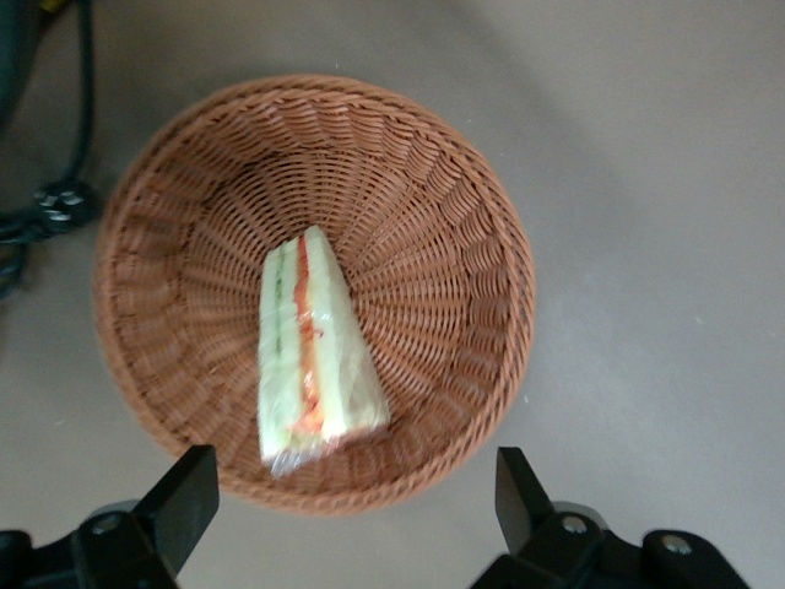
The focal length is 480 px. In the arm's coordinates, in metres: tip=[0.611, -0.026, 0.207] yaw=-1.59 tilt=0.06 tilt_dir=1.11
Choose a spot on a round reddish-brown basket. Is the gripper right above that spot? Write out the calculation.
Round reddish-brown basket: pixel (279, 156)
Spot straight below the gripper: (392, 336)
Gap right in the picture ≈ -0.081 m
Gap up in the picture ≈ 0.130 m
Picture right, in the arm's axes = (cos(yaw), sin(yaw)) = (cos(-1.59), sin(-1.59)) = (-0.019, -1.000)
Picture up, in the arm's axes = (-sin(yaw), cos(yaw)) = (1.000, -0.019)
Move = gap right × picture right + gap up × picture up = -0.081 × (-0.019, -1.000) + 0.130 × (1.000, -0.019) = (0.132, 0.079) m
New position = tip + move = (0.611, -0.026) + (0.132, 0.079) = (0.743, 0.053) m
Distance to move = √(0.132² + 0.079²) = 0.154 m
Lined up (within 0.02 m)? 0.154 ≥ 0.02, so no
